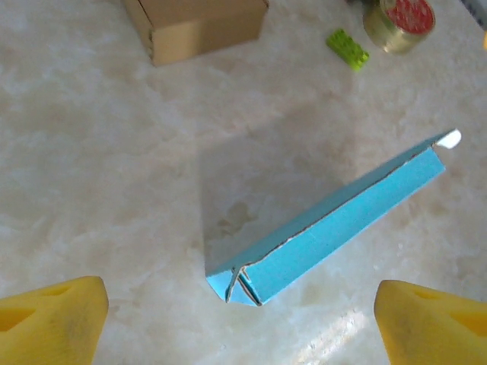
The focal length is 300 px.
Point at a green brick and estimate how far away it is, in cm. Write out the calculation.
Pixel: (348, 48)
Edge pixels: (331, 34), (363, 64)
Size in the image = √((363 - 331)² + (64 - 34)²) = 44 px
Physical size ≈ 6.3 cm
Distance from the camera = focal length × physical size / size in the image = 300 × 6.3 / 44 = 43.0 cm
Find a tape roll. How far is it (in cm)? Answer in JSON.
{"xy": [399, 19], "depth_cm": 43.2}
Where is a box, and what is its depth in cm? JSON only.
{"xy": [335, 220], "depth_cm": 20.6}
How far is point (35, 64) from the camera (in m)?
0.320
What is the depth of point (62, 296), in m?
0.076
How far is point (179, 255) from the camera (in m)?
0.302
